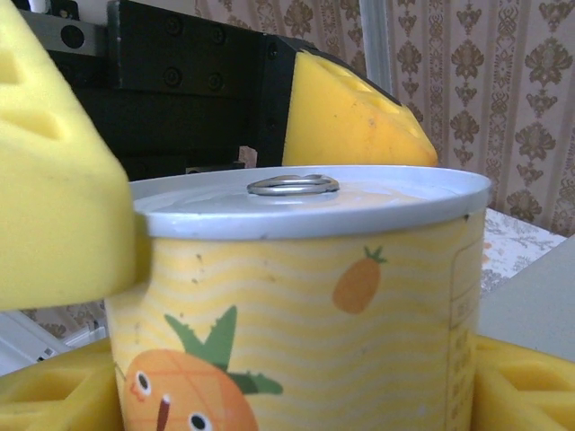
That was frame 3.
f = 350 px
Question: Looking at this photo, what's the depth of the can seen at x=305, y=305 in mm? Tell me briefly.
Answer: Depth: 39 millimeters.

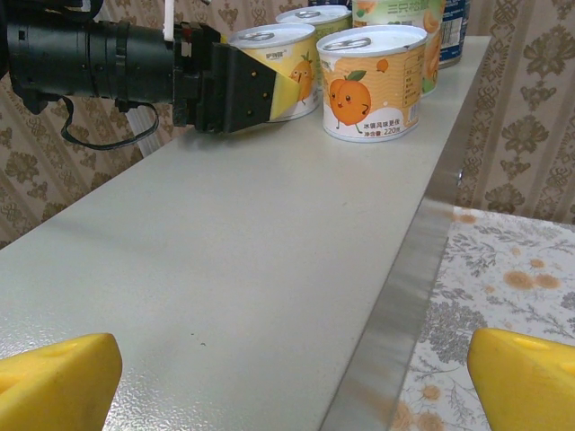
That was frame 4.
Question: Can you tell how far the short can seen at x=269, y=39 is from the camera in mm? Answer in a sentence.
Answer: It's roughly 272 millimeters from the lens.

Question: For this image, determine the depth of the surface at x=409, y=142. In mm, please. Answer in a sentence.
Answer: I'd estimate 244 millimeters.

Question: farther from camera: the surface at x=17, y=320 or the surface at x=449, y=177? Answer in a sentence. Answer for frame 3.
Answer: That would be the surface at x=17, y=320.

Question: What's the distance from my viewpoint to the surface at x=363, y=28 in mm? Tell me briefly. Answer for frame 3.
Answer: Roughly 782 millimeters.

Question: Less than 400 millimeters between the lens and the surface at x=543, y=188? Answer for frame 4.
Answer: no

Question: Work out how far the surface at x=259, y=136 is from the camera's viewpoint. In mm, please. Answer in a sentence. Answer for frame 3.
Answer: The surface at x=259, y=136 sits about 141 millimeters away.

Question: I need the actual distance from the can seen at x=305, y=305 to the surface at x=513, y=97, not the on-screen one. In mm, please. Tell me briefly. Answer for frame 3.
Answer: Somewhere around 733 millimeters.

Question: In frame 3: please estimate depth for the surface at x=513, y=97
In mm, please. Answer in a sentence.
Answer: It's roughly 617 millimeters from the lens.

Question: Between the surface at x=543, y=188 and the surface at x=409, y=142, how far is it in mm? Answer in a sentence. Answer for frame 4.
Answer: It's about 549 millimeters.

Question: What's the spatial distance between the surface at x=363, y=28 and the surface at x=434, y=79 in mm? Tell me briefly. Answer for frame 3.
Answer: Just about 198 millimeters.

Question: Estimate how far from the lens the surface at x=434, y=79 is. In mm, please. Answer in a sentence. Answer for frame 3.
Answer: The depth is 740 millimeters.

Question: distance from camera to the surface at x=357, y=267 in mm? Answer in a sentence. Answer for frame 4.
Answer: It's roughly 160 millimeters from the lens.

